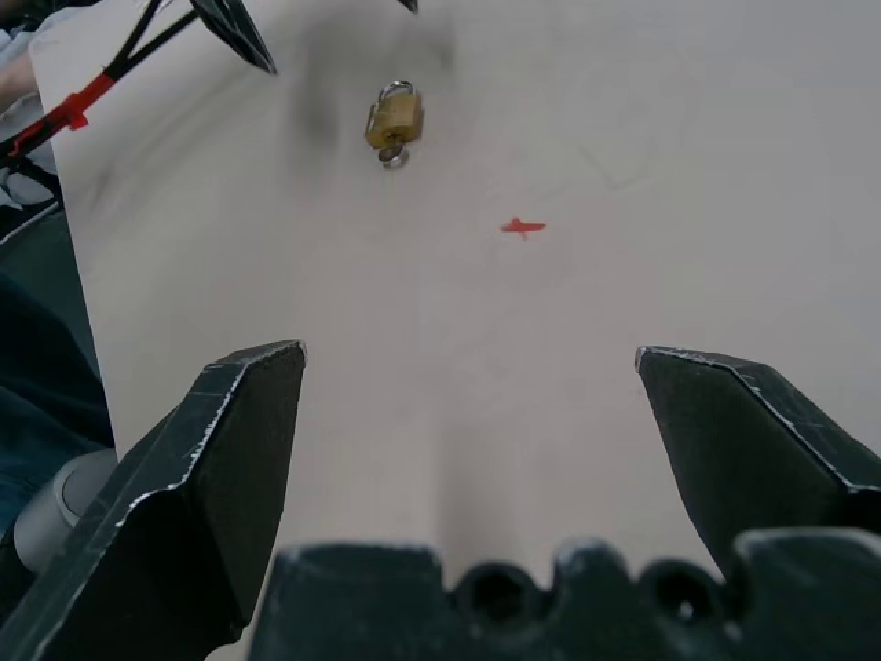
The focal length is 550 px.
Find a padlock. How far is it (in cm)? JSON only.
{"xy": [395, 113], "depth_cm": 24.7}
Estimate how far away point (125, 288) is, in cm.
25.6
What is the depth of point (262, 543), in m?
0.074
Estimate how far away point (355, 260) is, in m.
0.215
